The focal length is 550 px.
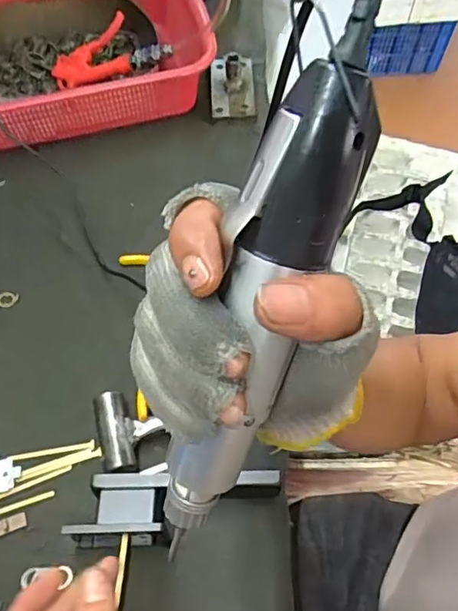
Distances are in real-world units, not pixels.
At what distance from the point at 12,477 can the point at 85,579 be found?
0.234 m

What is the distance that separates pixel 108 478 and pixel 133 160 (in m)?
0.424

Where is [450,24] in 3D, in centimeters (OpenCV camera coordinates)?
(77.2, -97.5, 194.4)

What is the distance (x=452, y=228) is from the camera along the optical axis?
89.2cm

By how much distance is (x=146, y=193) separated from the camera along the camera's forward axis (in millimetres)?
708

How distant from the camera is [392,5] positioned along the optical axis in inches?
70.18

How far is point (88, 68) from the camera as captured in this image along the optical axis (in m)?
0.765

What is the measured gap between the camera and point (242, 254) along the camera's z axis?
0.662 feet

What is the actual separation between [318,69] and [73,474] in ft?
1.463

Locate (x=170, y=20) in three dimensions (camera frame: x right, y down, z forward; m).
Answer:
(-0.084, -0.415, 0.829)

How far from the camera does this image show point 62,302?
2.024 ft

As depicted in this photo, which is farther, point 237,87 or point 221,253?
point 237,87

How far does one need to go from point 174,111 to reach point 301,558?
0.588m

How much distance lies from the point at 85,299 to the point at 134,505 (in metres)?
0.247

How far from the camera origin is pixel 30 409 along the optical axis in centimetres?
55.3

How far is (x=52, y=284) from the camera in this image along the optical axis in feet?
2.065

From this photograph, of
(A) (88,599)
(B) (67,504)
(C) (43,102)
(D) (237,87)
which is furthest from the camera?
(D) (237,87)

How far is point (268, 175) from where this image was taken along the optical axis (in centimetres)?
19.1

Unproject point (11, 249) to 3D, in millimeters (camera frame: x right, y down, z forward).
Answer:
(-255, -65, 660)

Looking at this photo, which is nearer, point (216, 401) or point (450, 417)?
point (216, 401)

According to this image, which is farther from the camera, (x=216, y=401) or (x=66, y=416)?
(x=66, y=416)

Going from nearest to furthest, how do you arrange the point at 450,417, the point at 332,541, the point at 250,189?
the point at 250,189, the point at 450,417, the point at 332,541

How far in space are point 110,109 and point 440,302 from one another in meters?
0.493
